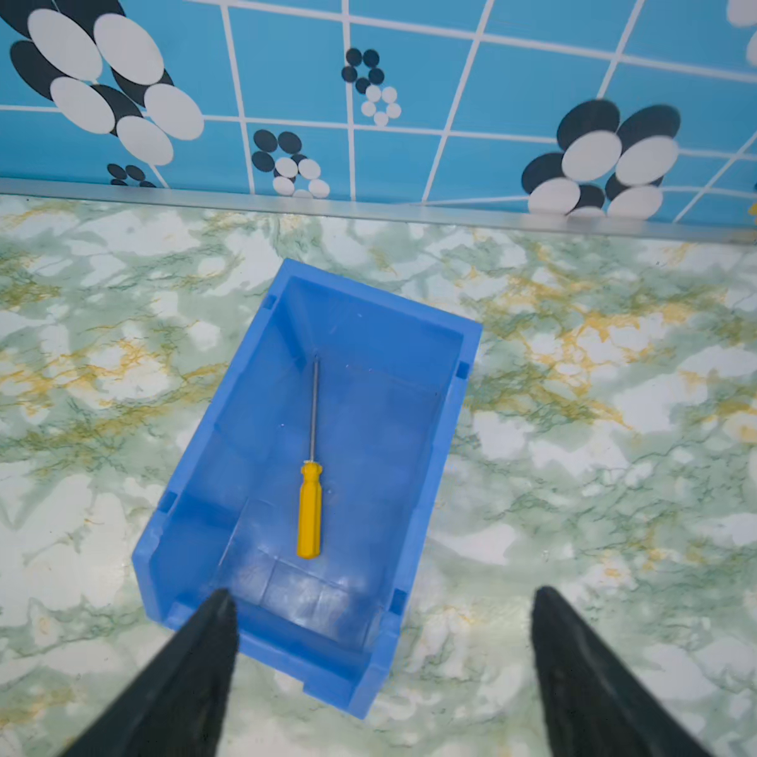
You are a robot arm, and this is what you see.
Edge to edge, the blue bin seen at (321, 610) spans 15.3 cm.
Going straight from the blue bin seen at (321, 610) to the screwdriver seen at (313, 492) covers 8.3 cm.
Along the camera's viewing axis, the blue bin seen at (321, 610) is 33.0 cm out.
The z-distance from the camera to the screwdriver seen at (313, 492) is 34.6 cm.
